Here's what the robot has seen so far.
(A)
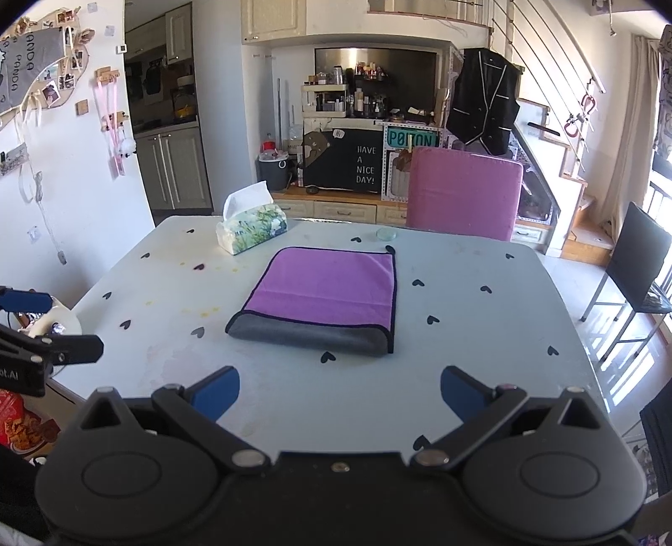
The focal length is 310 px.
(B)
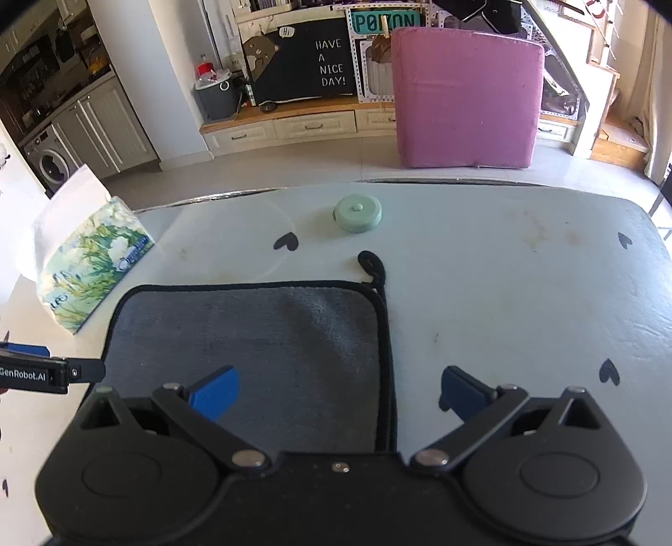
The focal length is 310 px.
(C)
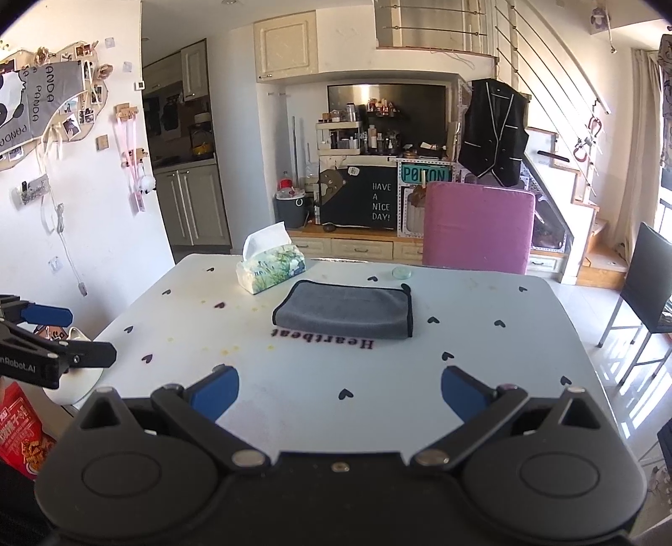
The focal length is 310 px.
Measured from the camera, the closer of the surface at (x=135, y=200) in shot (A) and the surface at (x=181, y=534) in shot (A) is the surface at (x=181, y=534) in shot (A).
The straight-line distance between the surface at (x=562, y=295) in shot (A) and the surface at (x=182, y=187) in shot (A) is 3.28 metres.
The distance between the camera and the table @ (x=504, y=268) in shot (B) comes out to 0.28 metres.
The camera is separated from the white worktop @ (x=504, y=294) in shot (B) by 0.27 metres.
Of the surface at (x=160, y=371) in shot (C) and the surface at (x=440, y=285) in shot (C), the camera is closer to the surface at (x=160, y=371) in shot (C).
